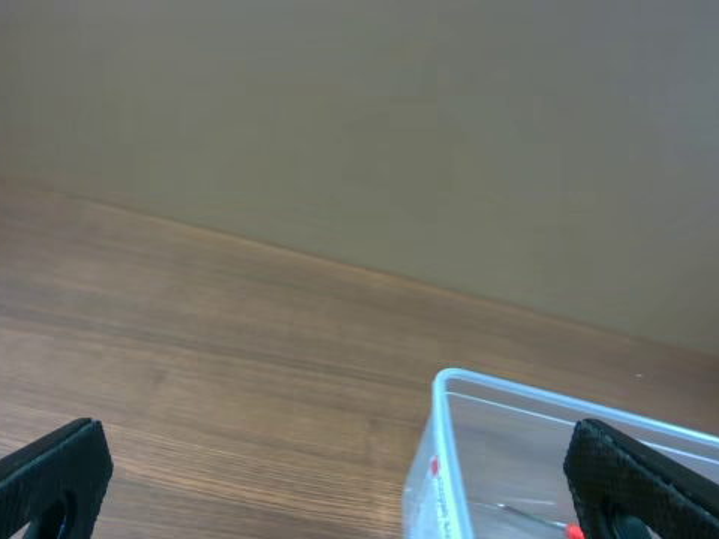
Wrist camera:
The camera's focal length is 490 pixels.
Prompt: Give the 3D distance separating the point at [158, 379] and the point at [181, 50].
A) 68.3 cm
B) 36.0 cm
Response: B)

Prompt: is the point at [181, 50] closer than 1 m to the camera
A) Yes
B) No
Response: A)

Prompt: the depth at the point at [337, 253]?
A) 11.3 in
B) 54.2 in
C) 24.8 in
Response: C)

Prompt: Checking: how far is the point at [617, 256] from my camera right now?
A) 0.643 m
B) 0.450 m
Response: A)

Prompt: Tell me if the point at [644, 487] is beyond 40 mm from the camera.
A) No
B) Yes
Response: B)

